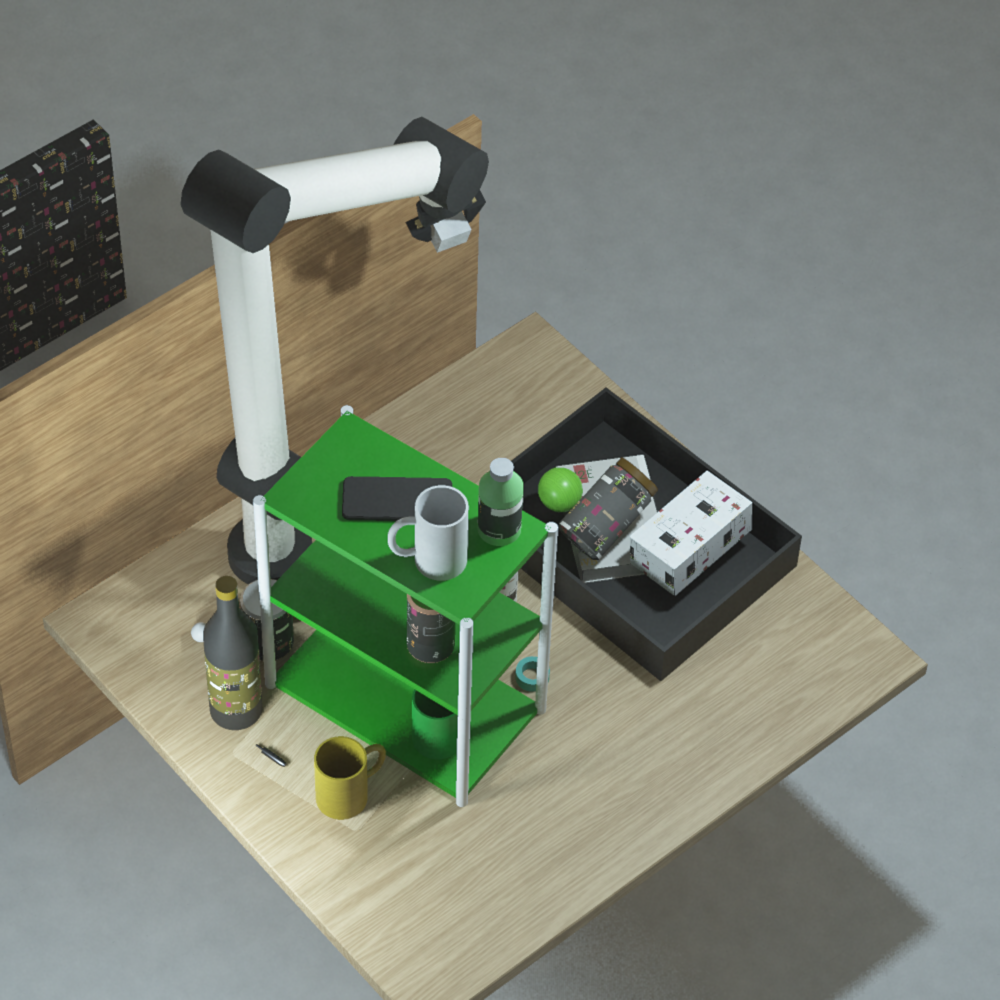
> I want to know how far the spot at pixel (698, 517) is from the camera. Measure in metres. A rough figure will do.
4.5 metres
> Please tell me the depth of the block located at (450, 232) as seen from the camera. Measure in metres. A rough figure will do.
4.5 metres
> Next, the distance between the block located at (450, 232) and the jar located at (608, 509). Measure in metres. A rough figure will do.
0.5 metres
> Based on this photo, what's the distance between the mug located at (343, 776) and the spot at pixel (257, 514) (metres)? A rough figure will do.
0.4 metres
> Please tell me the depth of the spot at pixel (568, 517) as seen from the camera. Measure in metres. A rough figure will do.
4.5 metres
